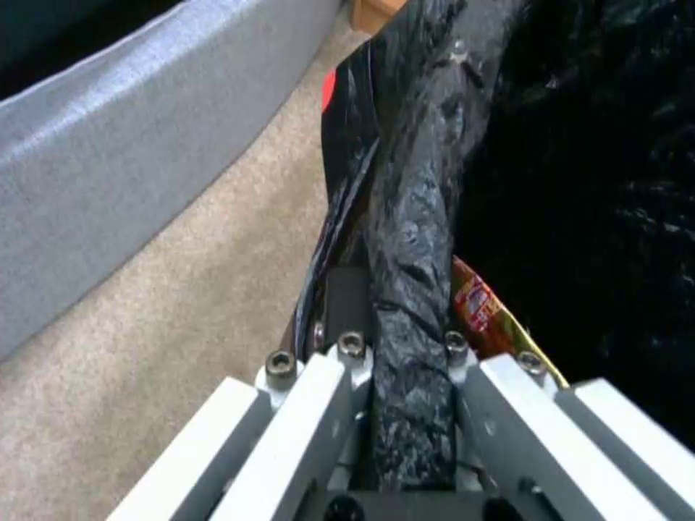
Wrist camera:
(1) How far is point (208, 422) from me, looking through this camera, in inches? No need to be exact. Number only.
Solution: 3
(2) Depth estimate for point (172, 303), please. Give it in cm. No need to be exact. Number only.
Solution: 45
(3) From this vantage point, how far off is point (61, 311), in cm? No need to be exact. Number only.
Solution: 41
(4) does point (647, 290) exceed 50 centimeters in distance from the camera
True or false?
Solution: False.
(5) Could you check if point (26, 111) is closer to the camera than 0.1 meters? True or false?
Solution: False.
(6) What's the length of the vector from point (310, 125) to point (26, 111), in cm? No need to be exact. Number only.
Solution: 39
